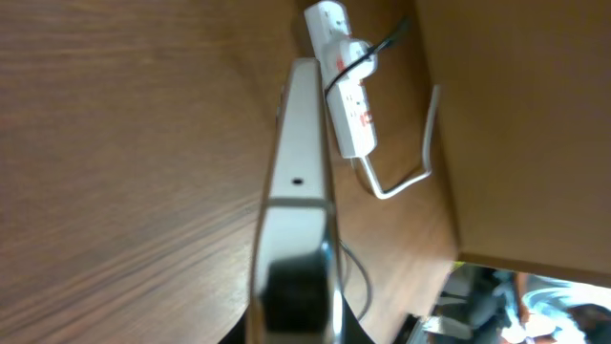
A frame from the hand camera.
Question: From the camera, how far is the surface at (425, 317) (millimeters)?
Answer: around 570 mm

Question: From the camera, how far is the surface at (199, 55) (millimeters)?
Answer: around 285 mm

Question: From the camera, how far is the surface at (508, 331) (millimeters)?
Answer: around 1798 mm

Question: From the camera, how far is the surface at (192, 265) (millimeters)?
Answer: around 265 mm

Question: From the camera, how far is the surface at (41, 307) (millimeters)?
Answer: around 191 mm

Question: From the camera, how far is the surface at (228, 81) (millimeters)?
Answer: around 306 mm

